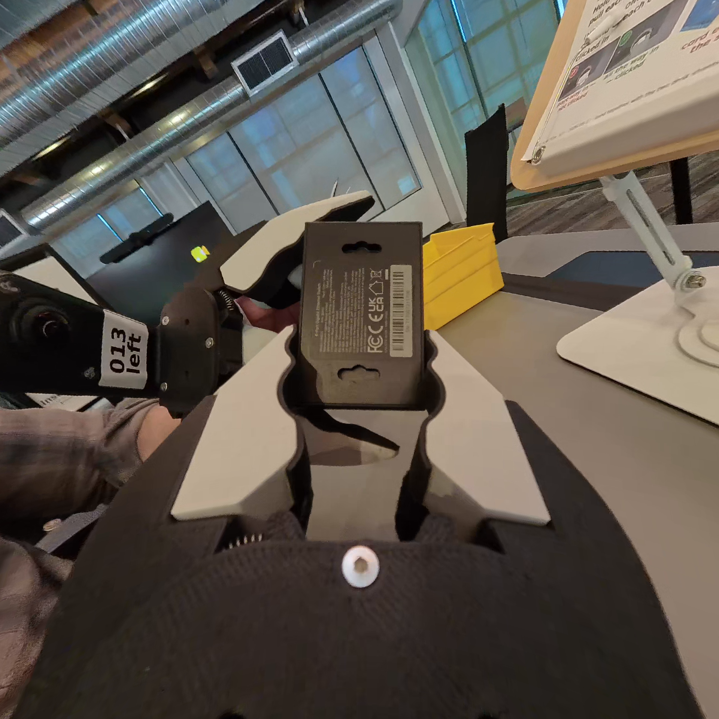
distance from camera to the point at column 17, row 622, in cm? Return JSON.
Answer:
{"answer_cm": 22.4}
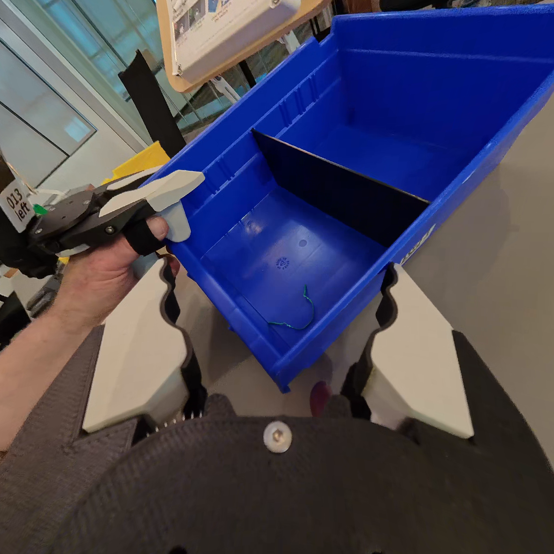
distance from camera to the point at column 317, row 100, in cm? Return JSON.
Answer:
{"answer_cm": 27.0}
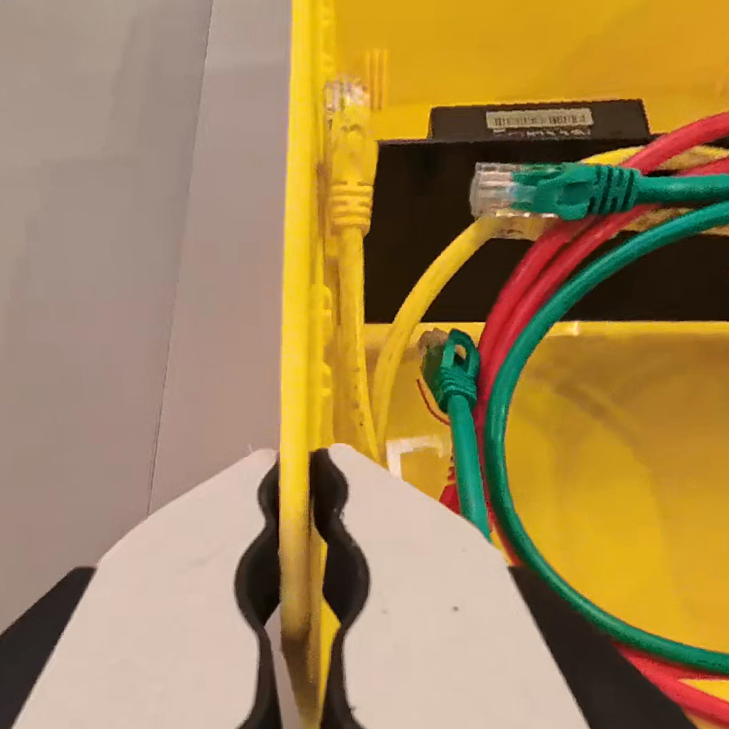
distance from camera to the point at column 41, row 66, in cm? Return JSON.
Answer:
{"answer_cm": 45.9}
